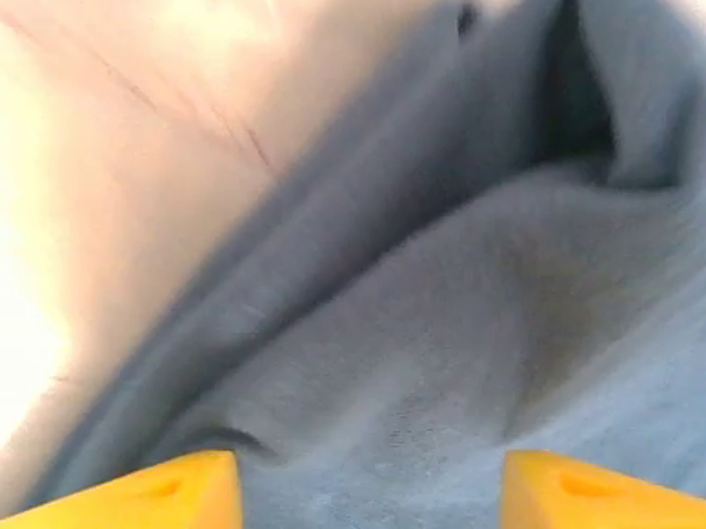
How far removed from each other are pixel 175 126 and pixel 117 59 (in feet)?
0.036

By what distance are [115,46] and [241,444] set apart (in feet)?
0.190

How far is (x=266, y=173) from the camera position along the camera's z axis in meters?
0.099

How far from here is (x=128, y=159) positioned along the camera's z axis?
9.2cm

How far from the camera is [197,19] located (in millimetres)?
87

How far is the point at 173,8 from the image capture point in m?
0.085

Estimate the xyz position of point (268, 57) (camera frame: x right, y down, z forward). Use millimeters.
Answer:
(-11, -27, 92)

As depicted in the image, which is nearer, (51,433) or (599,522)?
(599,522)

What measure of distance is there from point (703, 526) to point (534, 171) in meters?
0.052

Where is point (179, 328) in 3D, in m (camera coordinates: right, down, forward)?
(-0.024, 0.009, 0.100)

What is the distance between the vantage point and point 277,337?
10.1 cm

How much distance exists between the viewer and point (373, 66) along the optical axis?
0.318 feet

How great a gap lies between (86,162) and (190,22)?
0.073 ft

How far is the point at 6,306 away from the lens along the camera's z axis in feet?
0.316

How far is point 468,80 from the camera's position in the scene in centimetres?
9.7

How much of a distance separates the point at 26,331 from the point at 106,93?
0.035 m

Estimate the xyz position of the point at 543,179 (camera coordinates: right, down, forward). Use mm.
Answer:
(28, -13, 104)

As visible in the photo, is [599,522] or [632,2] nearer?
[599,522]

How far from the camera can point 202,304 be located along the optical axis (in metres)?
0.100

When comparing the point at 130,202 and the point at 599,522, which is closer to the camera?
the point at 599,522
